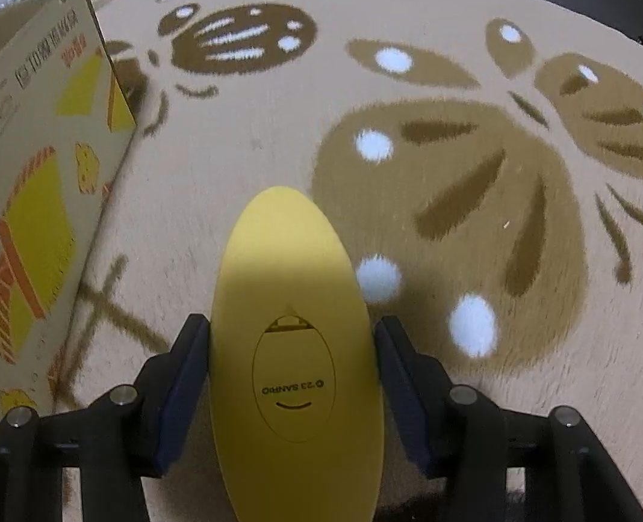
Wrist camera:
dist point 150,42 to point 185,416?
1) 29.7 cm 2) 14.9 cm
=> 1
how much deeper in the frame is point 339,69 than point 331,482
1) 11.7 cm 2) 8.1 cm
=> 1
Which is the more faraway one, point 185,416 or point 328,379?
1) point 185,416 2) point 328,379
=> 2
I'd like the distance from the camera to point 218,510.
1) 49.9 cm 2) 5.5 cm 3) 11.4 cm 4) 23.9 cm
=> 3
Depth order question: does point 546,300 come after point 150,42 going away from the camera?
1) Yes 2) No
=> 2
